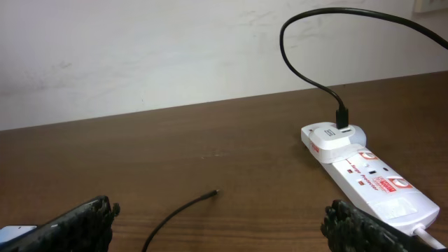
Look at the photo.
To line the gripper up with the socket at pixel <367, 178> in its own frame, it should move 17.5 cm to the right and 10.0 cm down.
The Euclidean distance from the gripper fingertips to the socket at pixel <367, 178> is 25.1 cm.
